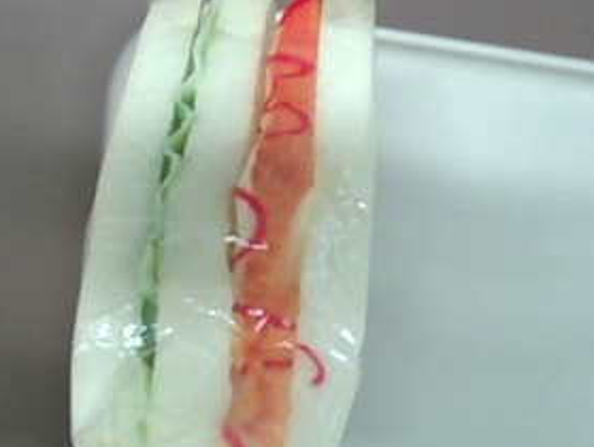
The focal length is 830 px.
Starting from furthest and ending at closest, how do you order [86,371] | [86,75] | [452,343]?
[452,343] > [86,75] > [86,371]

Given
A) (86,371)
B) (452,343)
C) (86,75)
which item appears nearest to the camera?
(86,371)

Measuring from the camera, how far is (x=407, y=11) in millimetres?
277

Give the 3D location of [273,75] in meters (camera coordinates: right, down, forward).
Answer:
(-0.005, -0.030, 0.166)

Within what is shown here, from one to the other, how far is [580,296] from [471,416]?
0.06 m

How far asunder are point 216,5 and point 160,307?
3.00 inches

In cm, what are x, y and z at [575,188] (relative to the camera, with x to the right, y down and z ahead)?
(9.8, -1.2, 29.3)

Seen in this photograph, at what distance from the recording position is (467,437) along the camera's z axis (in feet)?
1.03

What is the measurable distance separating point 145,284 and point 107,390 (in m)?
0.02

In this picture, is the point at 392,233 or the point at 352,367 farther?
the point at 392,233

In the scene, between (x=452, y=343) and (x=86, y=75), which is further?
(x=452, y=343)

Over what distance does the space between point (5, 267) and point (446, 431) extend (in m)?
0.17

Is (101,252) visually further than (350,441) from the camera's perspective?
No

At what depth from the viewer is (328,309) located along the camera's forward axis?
5.52 inches

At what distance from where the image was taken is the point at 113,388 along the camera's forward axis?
0.441 ft

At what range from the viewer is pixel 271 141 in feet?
0.51

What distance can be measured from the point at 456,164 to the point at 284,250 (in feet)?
0.52

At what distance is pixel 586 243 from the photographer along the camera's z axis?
298mm

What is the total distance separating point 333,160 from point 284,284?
2.7cm

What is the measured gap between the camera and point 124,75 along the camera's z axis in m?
0.27

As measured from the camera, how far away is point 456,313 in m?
0.30

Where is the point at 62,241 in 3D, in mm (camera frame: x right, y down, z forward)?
(-83, 6, 288)

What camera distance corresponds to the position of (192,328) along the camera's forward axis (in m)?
0.14
